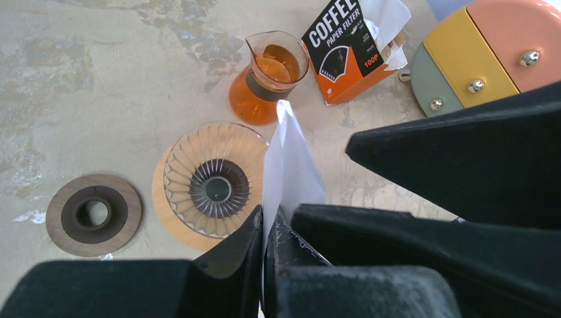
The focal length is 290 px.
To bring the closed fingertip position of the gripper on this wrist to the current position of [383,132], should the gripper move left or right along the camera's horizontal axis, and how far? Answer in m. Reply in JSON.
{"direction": "right", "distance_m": 0.047}

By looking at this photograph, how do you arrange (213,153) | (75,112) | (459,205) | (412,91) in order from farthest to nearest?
(412,91), (75,112), (213,153), (459,205)

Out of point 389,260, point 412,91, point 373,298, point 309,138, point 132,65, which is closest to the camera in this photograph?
point 373,298

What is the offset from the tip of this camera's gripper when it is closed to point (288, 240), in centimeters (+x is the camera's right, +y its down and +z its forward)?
(0.9, 0.2, -4.9)

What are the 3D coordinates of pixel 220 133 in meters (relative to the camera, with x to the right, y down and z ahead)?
(-0.060, -0.026, 0.265)

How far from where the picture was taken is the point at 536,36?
37.1 centimetres

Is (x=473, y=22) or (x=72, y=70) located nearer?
(x=72, y=70)

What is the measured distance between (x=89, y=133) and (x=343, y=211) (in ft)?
1.308

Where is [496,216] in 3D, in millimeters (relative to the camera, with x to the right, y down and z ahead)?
(80, 21, 107)

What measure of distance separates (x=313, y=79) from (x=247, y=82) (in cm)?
17.5

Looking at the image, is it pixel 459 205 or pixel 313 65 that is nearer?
pixel 459 205

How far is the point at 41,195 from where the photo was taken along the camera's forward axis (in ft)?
1.111

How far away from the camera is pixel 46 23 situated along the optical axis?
38.2cm

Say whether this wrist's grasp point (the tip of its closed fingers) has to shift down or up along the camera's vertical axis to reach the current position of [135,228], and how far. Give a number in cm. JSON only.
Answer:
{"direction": "down", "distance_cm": 5.8}

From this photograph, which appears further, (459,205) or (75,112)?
(75,112)

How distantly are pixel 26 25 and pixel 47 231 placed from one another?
273 mm

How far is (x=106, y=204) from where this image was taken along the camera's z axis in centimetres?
33.8

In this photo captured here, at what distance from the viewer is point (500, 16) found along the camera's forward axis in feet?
1.273

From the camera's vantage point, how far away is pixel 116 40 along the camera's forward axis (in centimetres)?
40.8

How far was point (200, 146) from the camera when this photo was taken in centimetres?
26.3

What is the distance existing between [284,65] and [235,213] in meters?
0.227

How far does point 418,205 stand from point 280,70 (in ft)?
1.161

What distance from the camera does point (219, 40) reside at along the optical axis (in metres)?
0.464

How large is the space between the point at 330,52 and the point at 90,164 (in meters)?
0.388

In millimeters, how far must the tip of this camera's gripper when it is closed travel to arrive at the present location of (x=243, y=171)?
140

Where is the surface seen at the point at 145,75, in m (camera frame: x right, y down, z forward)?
(-0.202, -0.125, 0.411)

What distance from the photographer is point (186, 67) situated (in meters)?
0.435
